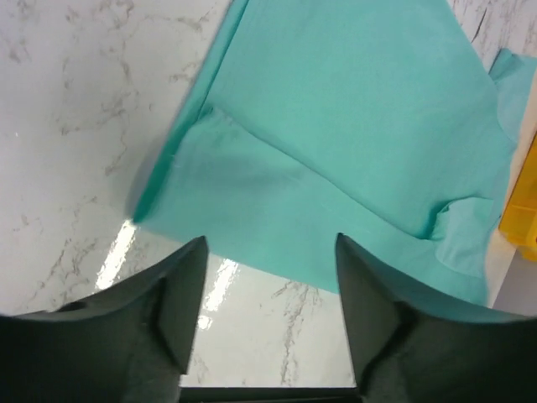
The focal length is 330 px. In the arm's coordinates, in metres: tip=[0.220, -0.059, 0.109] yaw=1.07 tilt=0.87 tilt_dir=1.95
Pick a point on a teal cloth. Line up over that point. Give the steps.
Teal cloth: at (346, 117)
Going straight down, the gripper lands at: (182, 201)
Gap right in the image ≈ 0.163 m
Gap up in the image ≈ 0.057 m
Image right, in the arm's axes = (cos(yaw), sin(yaw)) = (cos(1.07), sin(1.07)) = (0.480, 0.877)
Image up, in the arm's axes = (-sin(yaw), cos(yaw)) = (-0.877, 0.480)
Move = gap right × image right + gap up × image up = 0.163 × (0.480, 0.877) + 0.057 × (-0.877, 0.480) = (0.028, 0.170) m
New position = tip + move = (0.220, -0.059) + (0.028, 0.170) = (0.248, 0.111) m
Length of the move = √(0.028² + 0.170²) = 0.172 m
Lined up already (within 0.02 m)? 0.172 ≥ 0.02, so no
